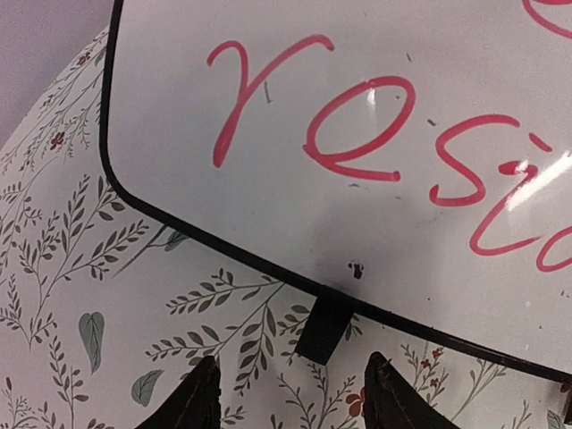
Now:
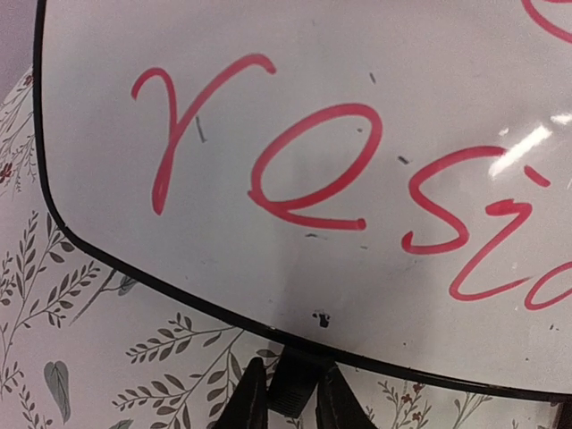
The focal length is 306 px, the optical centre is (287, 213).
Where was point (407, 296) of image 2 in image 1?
[434, 245]
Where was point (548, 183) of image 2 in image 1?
[550, 149]
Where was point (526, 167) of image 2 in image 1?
[531, 134]
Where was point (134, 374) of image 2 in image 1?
[171, 325]
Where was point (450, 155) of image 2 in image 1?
[469, 121]
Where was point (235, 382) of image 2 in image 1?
[268, 336]
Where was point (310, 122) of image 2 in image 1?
[358, 90]
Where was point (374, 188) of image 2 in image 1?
[408, 145]
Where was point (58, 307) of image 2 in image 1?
[102, 261]
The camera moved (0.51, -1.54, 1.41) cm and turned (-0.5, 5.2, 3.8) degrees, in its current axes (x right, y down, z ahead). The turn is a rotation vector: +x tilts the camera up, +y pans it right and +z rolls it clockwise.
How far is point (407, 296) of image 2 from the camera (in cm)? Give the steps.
Match in image 1: (434, 245)
Lens distortion: too large to triangulate
Depth by eye ≈ 7.4 cm
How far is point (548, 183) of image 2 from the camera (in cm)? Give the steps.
Match in image 1: (550, 149)
Lens distortion: too large to triangulate
Depth by eye ≈ 5.3 cm
